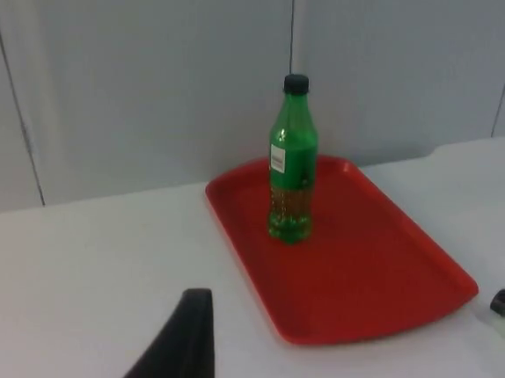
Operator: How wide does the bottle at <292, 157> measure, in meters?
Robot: 0.06 meters
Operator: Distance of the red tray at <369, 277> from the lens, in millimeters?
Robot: 677 millimeters
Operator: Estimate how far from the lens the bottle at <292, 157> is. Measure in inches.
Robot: 26 inches
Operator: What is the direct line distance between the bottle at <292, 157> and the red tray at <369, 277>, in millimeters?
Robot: 179 millimeters
